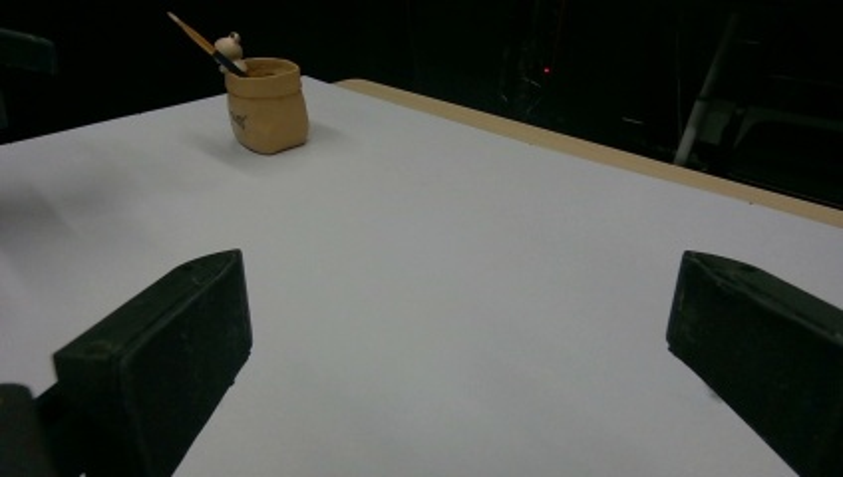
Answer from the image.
How wide is the pot at (265, 104), for grasping purposes? Answer in a sentence.
Answer: The width of the pot at (265, 104) is 2.8 inches.
what is distance of the pot at (265, 104) to the camera
Answer in a sentence.
Answer: In this image, the depth of the pot at (265, 104) is roughly 15.9 inches.
How long is the pot at (265, 104)? Answer in a sentence.
Answer: The estimated length of the pot at (265, 104) is 4.0 inches.
